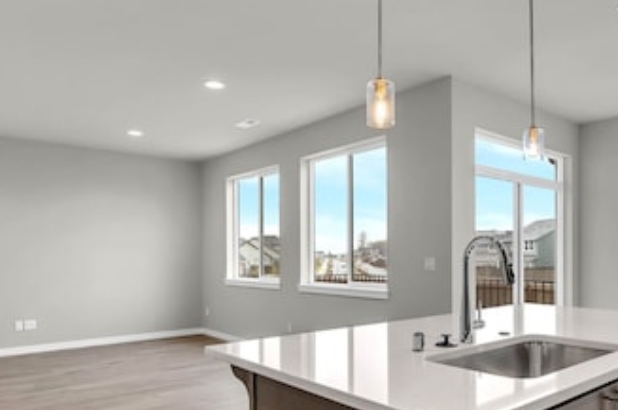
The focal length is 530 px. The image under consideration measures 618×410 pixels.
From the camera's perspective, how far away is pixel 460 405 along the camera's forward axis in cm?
105

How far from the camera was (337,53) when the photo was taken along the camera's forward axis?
159 inches

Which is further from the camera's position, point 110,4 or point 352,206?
point 352,206

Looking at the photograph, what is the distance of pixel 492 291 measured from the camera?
5.06 metres

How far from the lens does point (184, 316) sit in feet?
27.2

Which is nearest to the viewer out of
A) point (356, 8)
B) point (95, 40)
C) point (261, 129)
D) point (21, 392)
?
point (356, 8)

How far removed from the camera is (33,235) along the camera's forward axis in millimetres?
7274

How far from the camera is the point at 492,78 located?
4.34 m

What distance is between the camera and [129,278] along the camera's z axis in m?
7.86

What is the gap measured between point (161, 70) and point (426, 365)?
3.81 m

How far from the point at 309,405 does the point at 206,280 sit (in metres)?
7.15

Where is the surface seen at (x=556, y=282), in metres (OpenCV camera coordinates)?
(2.65, 0.82, 5.25)

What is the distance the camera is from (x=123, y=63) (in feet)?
14.7

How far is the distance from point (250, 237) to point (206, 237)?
3.41 feet

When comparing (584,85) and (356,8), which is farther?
(584,85)

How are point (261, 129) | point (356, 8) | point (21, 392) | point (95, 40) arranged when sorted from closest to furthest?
1. point (356, 8)
2. point (95, 40)
3. point (21, 392)
4. point (261, 129)

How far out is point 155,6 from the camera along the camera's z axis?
3492mm

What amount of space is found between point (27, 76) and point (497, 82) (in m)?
3.89

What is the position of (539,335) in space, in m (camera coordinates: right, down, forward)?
(0.90, 0.50, 1.89)

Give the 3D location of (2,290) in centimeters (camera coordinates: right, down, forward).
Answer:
(-361, 108, 702)

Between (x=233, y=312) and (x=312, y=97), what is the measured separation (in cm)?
364

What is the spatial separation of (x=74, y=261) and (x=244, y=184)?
2.41 meters
